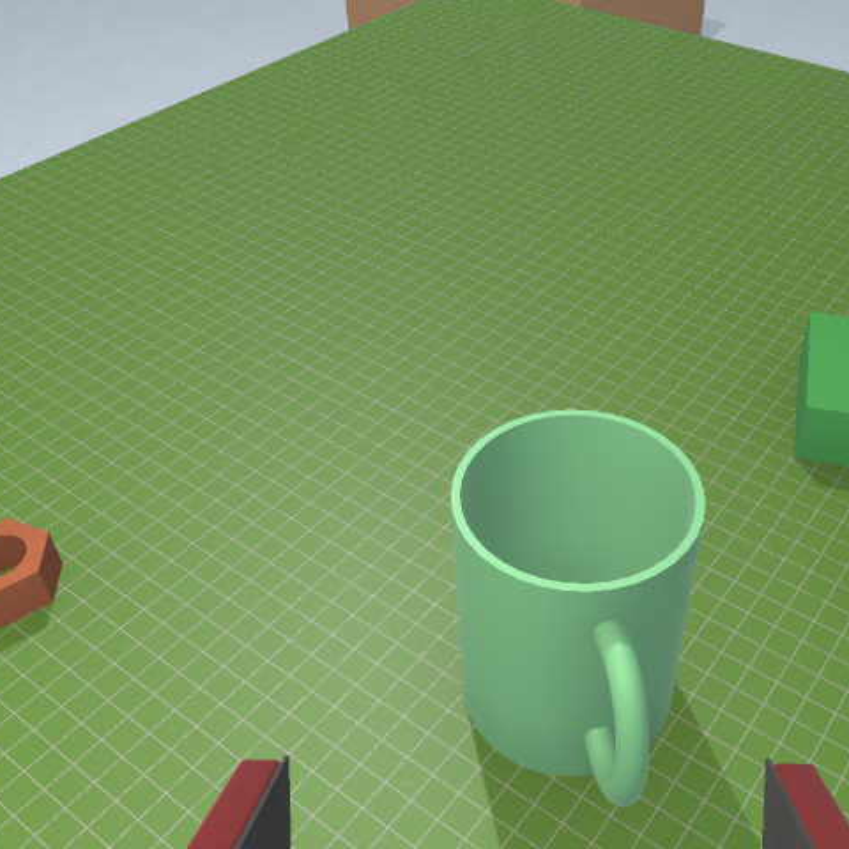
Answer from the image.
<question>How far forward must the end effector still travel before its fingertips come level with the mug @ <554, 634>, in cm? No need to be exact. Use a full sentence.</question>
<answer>To be level with the mug @ <554, 634>, the gripper must still advance 14 cm.</answer>
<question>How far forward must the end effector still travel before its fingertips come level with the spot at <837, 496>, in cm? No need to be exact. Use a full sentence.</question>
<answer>To be level with the spot at <837, 496>, the gripper must still advance 31 cm.</answer>
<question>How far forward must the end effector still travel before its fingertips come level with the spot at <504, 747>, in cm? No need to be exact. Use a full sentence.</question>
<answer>To be level with the spot at <504, 747>, the gripper must still advance 19 cm.</answer>
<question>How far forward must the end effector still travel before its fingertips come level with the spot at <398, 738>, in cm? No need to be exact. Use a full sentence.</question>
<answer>To be level with the spot at <398, 738>, the gripper must still advance 20 cm.</answer>
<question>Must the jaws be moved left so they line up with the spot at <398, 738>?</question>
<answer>yes</answer>
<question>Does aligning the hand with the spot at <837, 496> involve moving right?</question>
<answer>yes</answer>
